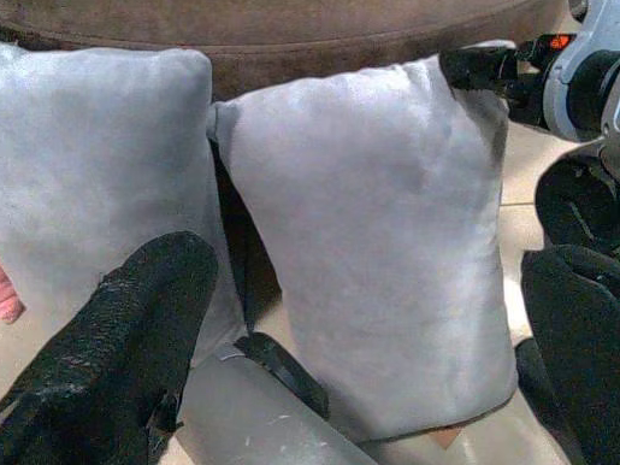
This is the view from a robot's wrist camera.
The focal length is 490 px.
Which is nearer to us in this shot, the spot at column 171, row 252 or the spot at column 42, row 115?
spot at column 171, row 252
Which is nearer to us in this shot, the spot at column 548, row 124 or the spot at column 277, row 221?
spot at column 548, row 124
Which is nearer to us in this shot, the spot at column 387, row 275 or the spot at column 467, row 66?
spot at column 467, row 66
